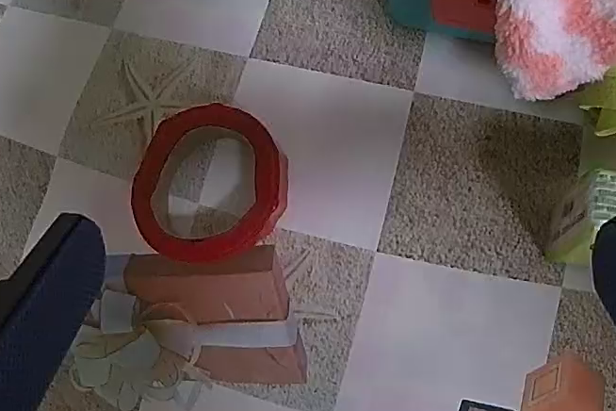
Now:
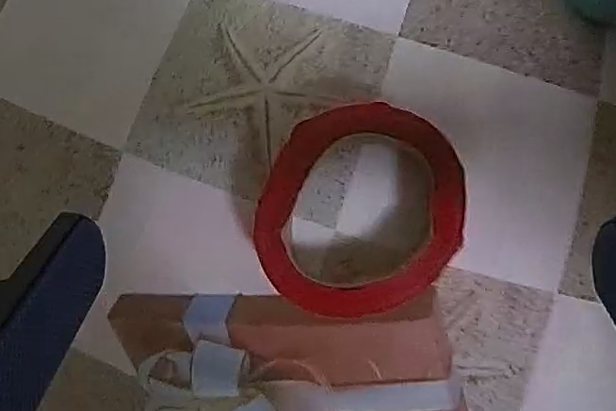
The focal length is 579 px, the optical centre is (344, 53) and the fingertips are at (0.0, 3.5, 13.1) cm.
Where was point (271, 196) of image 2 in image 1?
[142, 176]
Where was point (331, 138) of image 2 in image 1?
[182, 131]
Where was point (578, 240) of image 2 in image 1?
[394, 208]
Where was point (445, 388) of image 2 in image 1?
[283, 328]
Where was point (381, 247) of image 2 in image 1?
[228, 213]
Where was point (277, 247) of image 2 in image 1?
[147, 213]
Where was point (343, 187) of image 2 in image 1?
[203, 172]
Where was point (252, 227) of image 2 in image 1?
[132, 200]
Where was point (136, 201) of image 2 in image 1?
[64, 191]
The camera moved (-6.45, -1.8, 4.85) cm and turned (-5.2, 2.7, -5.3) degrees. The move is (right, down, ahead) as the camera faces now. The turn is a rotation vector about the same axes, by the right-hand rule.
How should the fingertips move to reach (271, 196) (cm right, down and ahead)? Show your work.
In image 1: (142, 176)
Lens distortion: too large to triangulate
Depth by eye ≈ 14.3 cm
Right of the camera = (x - centre x) × depth / focal length = (271 - 344) × 14.3 / 579 = -1.8 cm
Down from the camera = (y - centre y) × depth / focal length = (196 - 53) × 14.3 / 579 = 3.5 cm
From the fingertips = (right, down, depth) - fingertips = (-1.8, 3.5, 14.3) - (0.0, 3.5, 13.1) = (-1.8, 0.0, 1.2) cm
Between the fingers? maybe
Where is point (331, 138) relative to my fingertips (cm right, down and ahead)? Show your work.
In image 1: (182, 131)
Lens distortion: small
With the camera's turn undone = (182, 131) rotated by (5.2, -2.7, 5.3) degrees = (149, 62)
Shift in x = 149 - 331 = -182 px
Pixels from centre = 149 - 344 = -195 px
Depth = (focal length × move right - pixels from centre × move ahead) / shift = (579 × (-6.45) - (-195) × 4.85) / (-182) = (-3734.55 - (-945.75)) / (-182) = -2788.8 / (-182) = 15.3 cm
Right of the camera = (x - centre x) × depth / focal length = (331 - 344) × 15.3 / 579 = -0.3 cm
Down from the camera = (y - centre y) × depth / focal length = (138 - 53) × 15.3 / 579 = 2.2 cm
From the fingertips = (right, down, depth) - fingertips = (-0.3, 2.2, 15.3) - (0.0, 3.5, 13.1) = (-0.3, -1.3, 2.2) cm
Between the fingers? no
